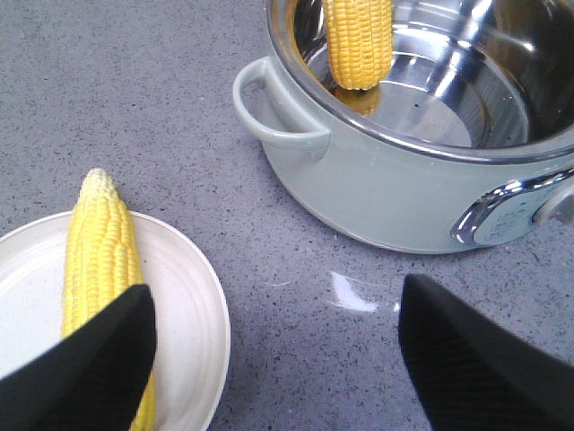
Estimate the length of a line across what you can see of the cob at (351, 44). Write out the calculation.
Actual size ≈ 4.8 cm
Endpoints: (327, 45), (391, 44)
Size in the image = √((391 - 327)² + (45 - 44)²) = 64 px
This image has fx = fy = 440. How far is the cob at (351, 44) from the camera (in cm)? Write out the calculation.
Distance from the camera = focal length · actual size / size in the image = 440 · 4.8 / 64 = 33.0 cm
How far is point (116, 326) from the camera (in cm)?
9.3
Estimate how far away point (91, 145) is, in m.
0.392
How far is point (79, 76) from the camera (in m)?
0.435
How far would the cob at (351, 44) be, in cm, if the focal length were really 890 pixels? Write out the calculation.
Distance from the camera = focal length · actual size / size in the image = 890 · 4.8 / 64 = 66.8 cm
